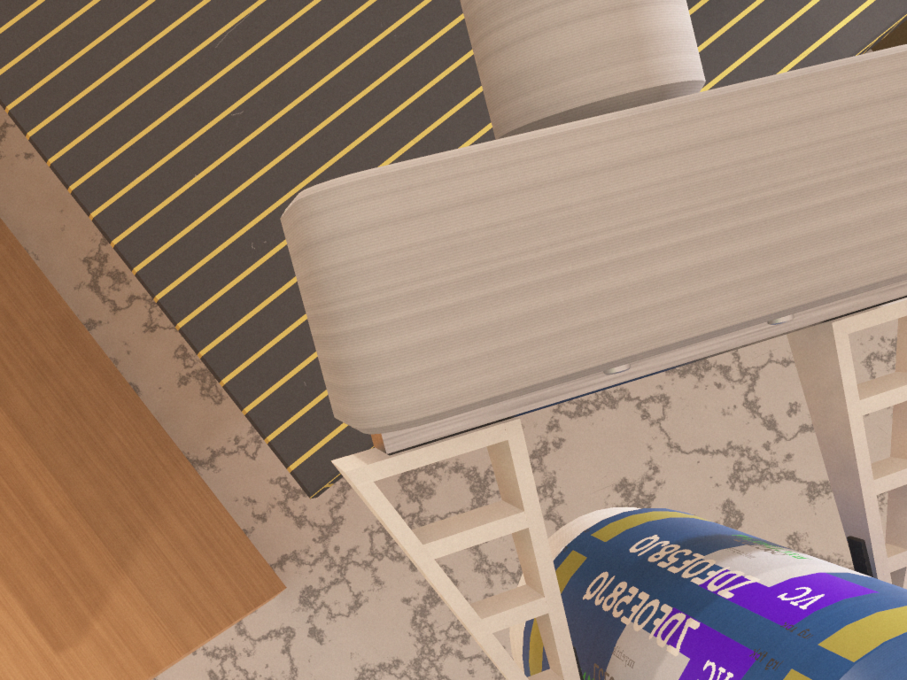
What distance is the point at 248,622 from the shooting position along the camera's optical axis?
126.7 cm

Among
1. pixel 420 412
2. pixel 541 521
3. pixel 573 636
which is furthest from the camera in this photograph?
pixel 573 636

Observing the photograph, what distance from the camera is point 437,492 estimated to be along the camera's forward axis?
1.286 meters

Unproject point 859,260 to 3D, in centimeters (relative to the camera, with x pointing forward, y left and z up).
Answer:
(18.9, -7.4, 1.4)

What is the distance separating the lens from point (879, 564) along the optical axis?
0.704 feet

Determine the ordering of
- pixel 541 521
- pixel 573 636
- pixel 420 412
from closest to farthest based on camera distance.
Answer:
pixel 420 412 < pixel 541 521 < pixel 573 636

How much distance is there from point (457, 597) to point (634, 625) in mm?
37

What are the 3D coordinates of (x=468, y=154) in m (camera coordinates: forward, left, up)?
(0.170, -0.002, 0.031)

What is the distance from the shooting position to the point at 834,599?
6.68 inches

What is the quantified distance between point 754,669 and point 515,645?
0.105 m

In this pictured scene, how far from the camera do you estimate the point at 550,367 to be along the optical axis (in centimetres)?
17.4

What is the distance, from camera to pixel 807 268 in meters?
0.187

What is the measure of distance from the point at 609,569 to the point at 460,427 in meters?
0.058

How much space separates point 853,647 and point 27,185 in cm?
135.6

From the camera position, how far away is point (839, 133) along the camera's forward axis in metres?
0.188

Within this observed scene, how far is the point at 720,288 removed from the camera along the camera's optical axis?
0.182 m

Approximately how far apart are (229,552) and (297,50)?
0.744 metres

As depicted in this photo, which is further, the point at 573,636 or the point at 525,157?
the point at 573,636

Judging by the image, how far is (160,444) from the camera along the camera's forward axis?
4.007ft

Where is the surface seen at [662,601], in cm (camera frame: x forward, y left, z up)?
(19.8, -4.0, -5.0)

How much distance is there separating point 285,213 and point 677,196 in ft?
0.230

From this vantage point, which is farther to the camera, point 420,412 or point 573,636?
point 573,636
